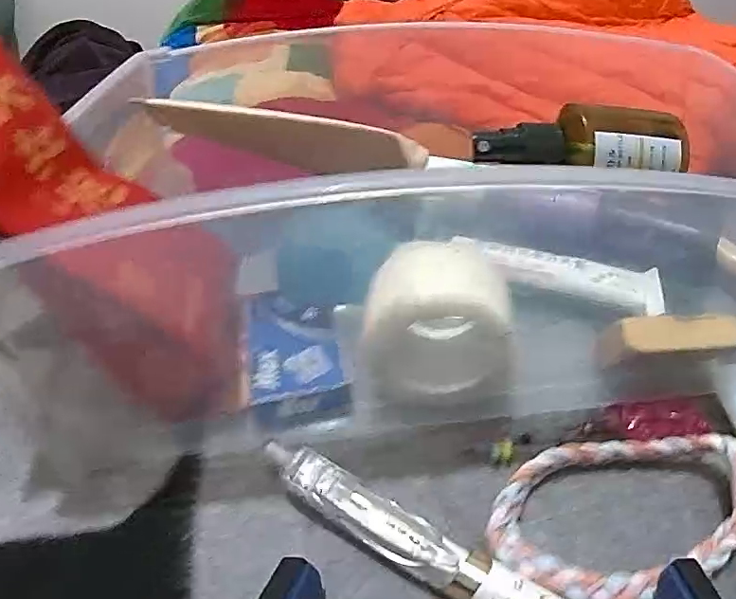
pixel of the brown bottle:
(616, 136)
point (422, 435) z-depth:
14.9cm
